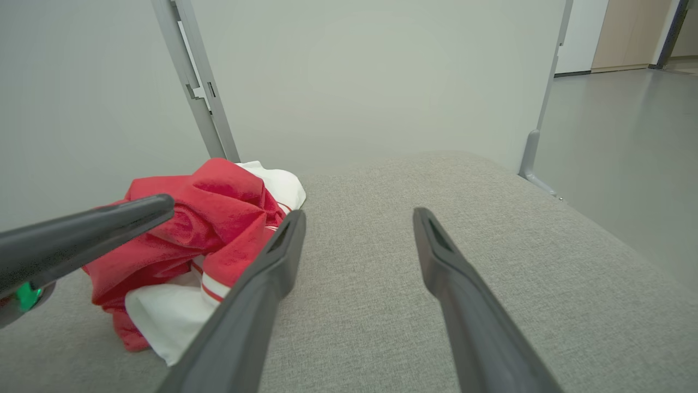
camera distance: the point at (515, 84) less than the point at (223, 279)?
Answer:
no
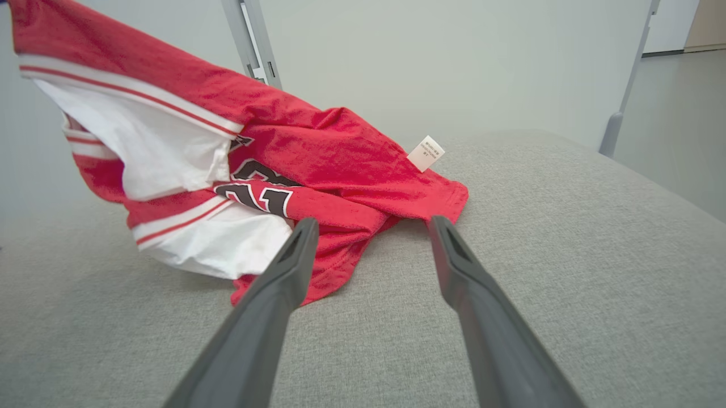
camera distance: the point at (278, 306) less than the point at (291, 27)?
Answer:
yes
